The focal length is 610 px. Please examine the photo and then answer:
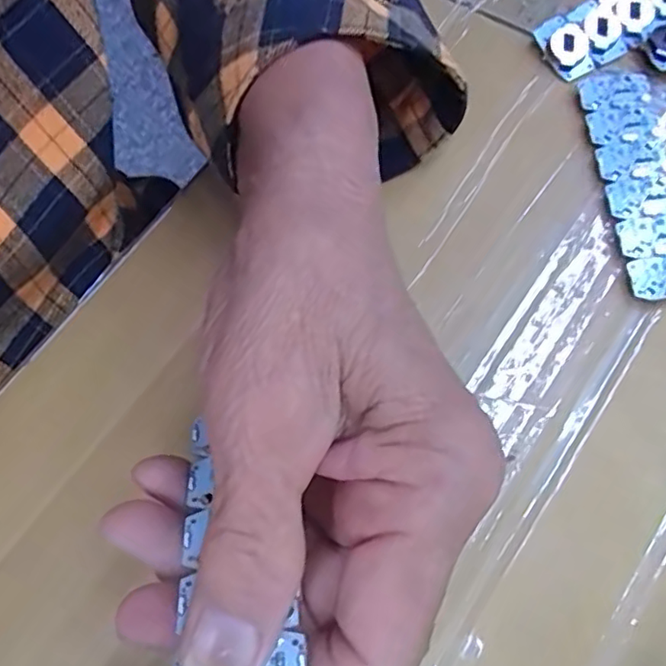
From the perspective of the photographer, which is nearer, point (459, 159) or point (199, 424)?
point (199, 424)

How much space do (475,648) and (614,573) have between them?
0.054 meters

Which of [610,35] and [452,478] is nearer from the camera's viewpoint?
[452,478]

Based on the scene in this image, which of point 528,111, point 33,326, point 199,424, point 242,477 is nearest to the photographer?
point 242,477

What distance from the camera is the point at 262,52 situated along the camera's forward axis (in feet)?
0.625

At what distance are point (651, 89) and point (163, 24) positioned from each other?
208 millimetres

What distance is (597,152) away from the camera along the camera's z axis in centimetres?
26.4

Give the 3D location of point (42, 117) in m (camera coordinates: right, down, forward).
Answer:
(-0.102, -0.074, 0.219)

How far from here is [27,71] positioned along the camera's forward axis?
213 mm

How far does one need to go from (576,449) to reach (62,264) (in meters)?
0.214

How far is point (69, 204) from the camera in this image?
9.11 inches

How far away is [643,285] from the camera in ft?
0.786

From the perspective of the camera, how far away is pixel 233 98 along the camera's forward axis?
0.197 metres

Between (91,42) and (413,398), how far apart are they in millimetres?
183

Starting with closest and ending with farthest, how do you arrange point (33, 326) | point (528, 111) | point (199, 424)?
point (199, 424) → point (33, 326) → point (528, 111)

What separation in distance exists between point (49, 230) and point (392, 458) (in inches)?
6.65

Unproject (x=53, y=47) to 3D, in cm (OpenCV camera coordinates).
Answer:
(-9.6, -9.6, 21.7)

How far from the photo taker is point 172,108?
1.328 ft

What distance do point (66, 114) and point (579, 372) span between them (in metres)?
0.208

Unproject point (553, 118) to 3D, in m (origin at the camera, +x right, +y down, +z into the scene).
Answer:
(0.097, -0.093, 0.278)

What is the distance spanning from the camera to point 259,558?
4.76 inches

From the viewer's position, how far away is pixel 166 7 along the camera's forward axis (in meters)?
0.238
